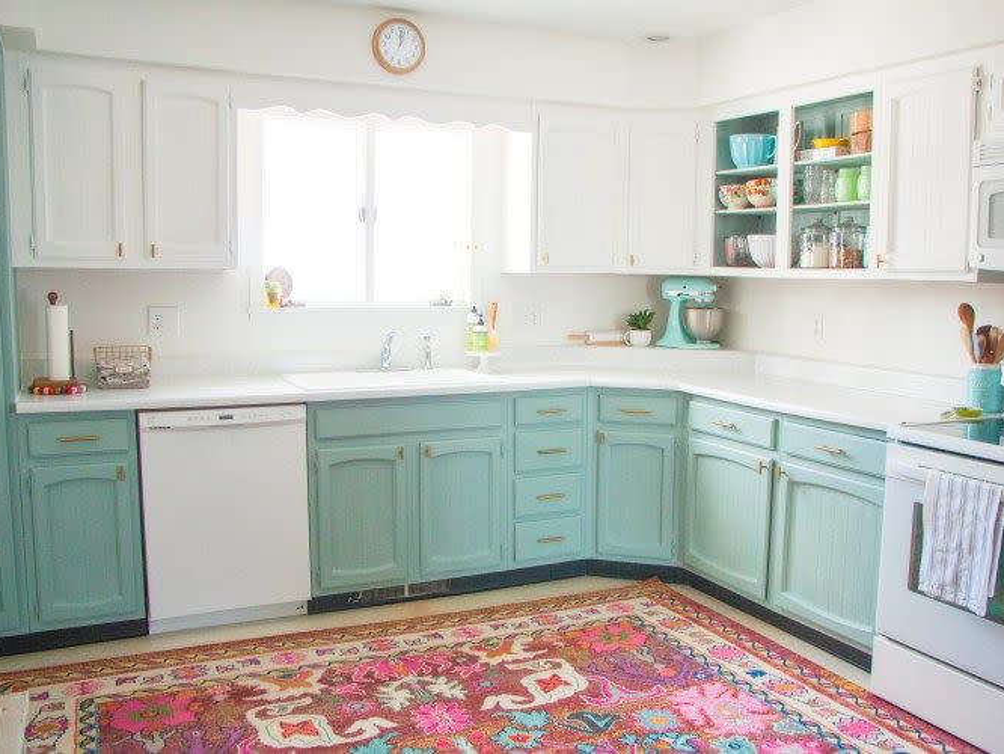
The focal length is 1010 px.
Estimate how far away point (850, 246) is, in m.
3.963
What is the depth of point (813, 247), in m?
4.082
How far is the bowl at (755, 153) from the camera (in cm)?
444.1
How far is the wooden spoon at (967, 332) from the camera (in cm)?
350.6
